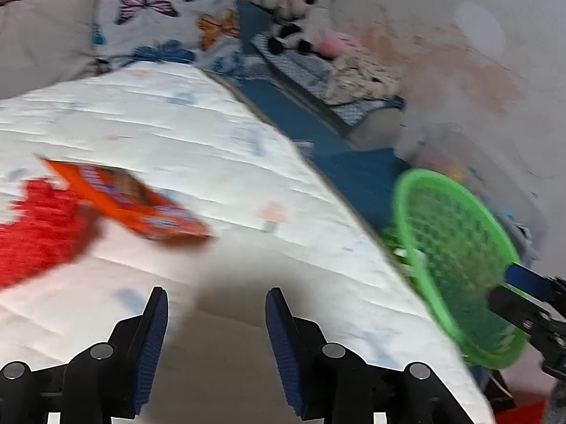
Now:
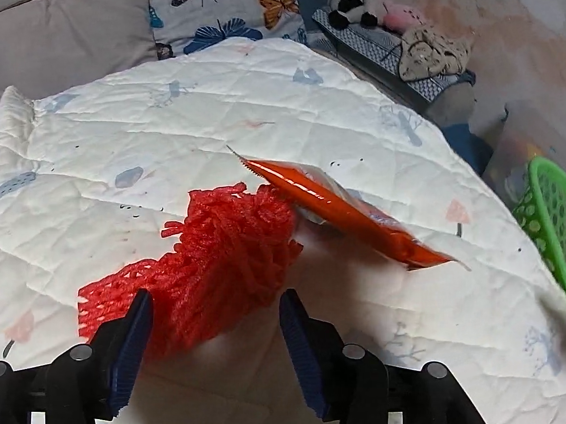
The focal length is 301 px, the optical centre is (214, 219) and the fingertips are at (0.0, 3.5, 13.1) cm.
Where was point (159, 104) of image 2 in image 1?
[55, 120]
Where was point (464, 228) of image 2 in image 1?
[280, 226]
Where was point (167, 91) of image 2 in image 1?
[66, 109]
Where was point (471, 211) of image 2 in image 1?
[293, 211]
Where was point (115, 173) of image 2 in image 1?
[8, 171]
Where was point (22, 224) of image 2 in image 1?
out of view
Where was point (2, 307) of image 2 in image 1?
out of view
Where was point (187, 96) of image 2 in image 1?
[78, 113]
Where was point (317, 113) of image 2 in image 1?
[173, 129]
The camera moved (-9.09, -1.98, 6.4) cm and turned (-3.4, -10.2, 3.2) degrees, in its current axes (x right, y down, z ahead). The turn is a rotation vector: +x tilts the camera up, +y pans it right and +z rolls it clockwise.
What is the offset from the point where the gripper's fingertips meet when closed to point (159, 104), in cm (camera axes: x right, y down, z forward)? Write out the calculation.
Same point in image 1: (55, 120)
Lens distortion: too large to triangulate
Depth ≈ 27.7 cm
Right of the camera ≈ -5.4 cm
Down from the camera ≈ -11.3 cm
Offset = (right, down, depth) - fingertips = (-5.4, -11.3, 27.7) - (0.0, 3.5, 13.1) = (-5.4, -14.8, 14.6) cm
Would the fingertips close on that exact spot? no
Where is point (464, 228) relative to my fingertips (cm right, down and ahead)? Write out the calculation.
Same point in image 1: (280, 226)
Lens distortion: too large to triangulate
Depth ≈ 16.3 cm
Right of the camera ≈ 18.3 cm
Down from the camera ≈ 0.6 cm
Offset = (right, down, depth) - fingertips = (18.3, 0.6, 16.3) - (0.0, 3.5, 13.1) = (18.3, -2.9, 3.2) cm
Would the fingertips close on that exact spot? no
